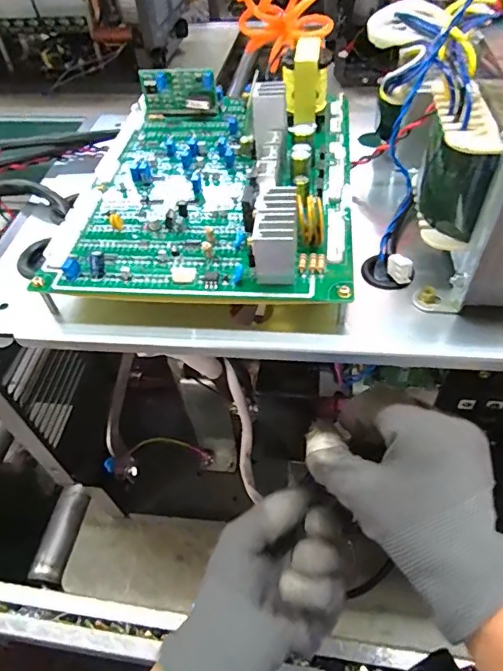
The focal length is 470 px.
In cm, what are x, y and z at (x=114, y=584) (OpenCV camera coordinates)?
(-13.2, 24.1, 45.2)

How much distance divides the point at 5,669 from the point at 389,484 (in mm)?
631

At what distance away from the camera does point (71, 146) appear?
39.1 cm

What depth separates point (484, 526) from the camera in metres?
0.243

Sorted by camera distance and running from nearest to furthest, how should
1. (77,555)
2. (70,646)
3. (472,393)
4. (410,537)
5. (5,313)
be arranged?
(410,537), (5,313), (472,393), (70,646), (77,555)

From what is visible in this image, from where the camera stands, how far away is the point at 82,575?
1.517 ft

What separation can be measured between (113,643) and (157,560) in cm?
7.4

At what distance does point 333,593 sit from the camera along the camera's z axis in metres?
0.288

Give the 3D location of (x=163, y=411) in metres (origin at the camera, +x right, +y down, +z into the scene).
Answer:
(-0.106, 0.091, 0.563)

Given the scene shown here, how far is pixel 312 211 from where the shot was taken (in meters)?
0.247

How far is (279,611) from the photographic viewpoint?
0.293 meters

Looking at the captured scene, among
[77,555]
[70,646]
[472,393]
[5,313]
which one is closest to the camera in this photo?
[5,313]

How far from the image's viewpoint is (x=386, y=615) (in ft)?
1.411

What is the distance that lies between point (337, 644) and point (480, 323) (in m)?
0.317

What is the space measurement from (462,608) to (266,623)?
0.380 ft

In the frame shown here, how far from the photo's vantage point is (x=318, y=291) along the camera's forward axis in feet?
0.788

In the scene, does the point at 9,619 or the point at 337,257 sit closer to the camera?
the point at 337,257

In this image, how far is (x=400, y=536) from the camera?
0.818 ft

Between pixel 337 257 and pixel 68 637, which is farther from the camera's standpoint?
pixel 68 637

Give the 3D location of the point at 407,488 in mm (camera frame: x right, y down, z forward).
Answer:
(83, 82, 249)

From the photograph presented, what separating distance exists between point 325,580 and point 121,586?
25.4 centimetres

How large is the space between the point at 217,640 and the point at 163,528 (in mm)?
192

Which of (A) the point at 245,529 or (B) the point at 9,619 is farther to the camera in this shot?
(B) the point at 9,619
